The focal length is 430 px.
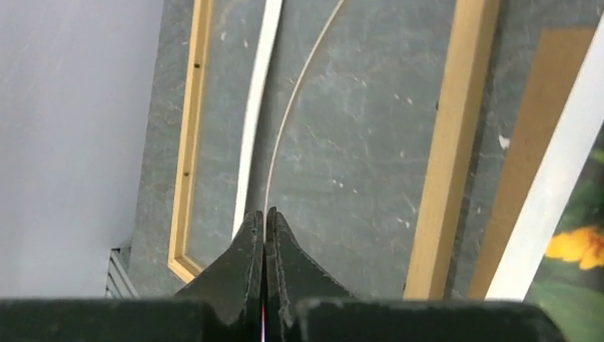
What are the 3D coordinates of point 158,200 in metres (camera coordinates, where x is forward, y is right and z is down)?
(0.565, -0.191, 0.039)

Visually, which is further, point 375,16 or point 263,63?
point 263,63

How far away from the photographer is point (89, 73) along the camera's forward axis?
2.002 ft

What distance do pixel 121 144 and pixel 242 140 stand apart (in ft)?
1.150

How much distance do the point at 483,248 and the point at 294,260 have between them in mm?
166

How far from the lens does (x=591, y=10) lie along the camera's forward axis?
198 mm

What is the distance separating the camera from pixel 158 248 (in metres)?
0.562

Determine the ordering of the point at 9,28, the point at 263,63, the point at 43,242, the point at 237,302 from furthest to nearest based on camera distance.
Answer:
the point at 43,242, the point at 9,28, the point at 263,63, the point at 237,302

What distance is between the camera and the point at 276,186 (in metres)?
0.369

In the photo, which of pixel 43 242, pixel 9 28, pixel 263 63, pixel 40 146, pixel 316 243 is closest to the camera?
pixel 316 243

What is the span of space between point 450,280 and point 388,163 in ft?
0.258

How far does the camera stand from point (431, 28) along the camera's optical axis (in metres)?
0.259

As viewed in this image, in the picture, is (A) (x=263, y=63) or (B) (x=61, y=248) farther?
(B) (x=61, y=248)

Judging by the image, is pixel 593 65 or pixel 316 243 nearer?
pixel 593 65

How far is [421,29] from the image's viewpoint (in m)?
0.265

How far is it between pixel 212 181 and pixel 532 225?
317 mm

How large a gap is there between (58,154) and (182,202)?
27.0cm

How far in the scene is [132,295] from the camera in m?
0.638

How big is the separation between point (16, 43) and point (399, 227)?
1.821ft

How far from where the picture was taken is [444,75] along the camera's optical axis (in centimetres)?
25.2

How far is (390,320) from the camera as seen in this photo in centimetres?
3.3

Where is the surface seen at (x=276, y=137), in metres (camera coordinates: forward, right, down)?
(0.370, -0.022, -0.028)

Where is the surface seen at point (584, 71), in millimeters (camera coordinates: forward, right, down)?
(199, 124, -44)
